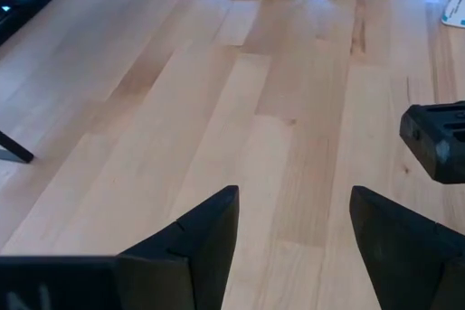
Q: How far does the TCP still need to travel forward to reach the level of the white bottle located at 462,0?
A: Approximately 298 mm.
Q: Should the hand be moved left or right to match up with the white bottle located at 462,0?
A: Right, I think.
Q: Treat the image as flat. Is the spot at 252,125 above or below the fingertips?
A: In the image, the spot at 252,125 is above the fingertips.
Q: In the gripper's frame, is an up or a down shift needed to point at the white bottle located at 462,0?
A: It's up in the gripper's frame.
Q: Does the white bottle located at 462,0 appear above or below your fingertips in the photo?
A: In the photo, the white bottle located at 462,0 is above the fingertips.
